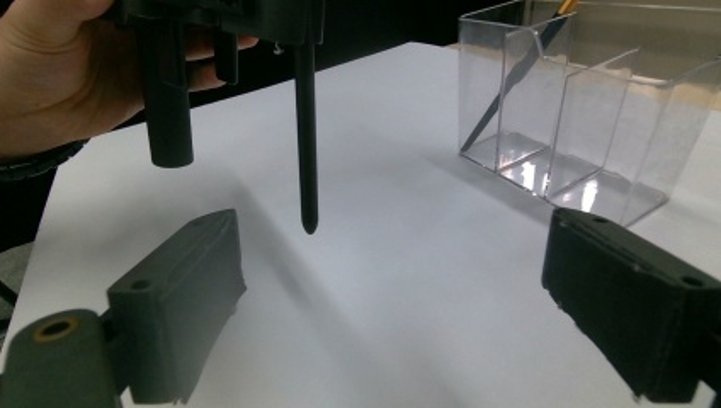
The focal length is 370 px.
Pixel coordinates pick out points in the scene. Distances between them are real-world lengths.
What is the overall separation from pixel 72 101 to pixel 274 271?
0.465 feet

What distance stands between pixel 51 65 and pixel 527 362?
253mm

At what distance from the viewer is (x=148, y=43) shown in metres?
0.187

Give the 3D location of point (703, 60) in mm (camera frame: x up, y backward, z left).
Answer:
(70, -178, -167)

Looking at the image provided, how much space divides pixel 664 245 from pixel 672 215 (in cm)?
3.0

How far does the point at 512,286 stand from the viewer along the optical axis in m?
0.183

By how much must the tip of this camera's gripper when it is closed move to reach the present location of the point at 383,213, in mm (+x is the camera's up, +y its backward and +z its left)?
(3, -133, -7)

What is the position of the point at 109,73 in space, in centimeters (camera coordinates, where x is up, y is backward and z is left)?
(7.2, -20.0, 13.6)

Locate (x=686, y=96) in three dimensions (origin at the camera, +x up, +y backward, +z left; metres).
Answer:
(0.049, -0.163, -0.146)

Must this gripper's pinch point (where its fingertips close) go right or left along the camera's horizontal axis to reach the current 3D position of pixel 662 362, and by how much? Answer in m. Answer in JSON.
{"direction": "right", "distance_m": 0.043}

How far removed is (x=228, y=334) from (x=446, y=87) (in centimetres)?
33.4

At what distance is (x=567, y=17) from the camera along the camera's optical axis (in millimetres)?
219

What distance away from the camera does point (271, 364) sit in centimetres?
16.8

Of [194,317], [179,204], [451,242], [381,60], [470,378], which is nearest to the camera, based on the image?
[194,317]

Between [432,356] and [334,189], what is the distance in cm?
14.8

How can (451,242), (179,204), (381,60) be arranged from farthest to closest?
(381,60) > (179,204) > (451,242)

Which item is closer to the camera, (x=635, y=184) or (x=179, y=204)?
(x=635, y=184)

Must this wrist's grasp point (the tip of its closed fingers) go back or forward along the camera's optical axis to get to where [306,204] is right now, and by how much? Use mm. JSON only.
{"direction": "forward", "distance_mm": 39}

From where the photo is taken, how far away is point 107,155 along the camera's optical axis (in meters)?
0.383

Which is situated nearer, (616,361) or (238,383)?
(616,361)

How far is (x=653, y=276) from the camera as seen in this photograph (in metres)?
0.063

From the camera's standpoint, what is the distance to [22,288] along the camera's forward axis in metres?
0.236

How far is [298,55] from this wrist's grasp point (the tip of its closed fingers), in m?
0.071

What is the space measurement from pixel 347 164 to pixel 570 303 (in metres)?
0.232

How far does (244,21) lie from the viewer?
0.135 meters

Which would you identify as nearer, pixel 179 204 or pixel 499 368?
pixel 499 368

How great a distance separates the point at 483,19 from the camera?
242 millimetres
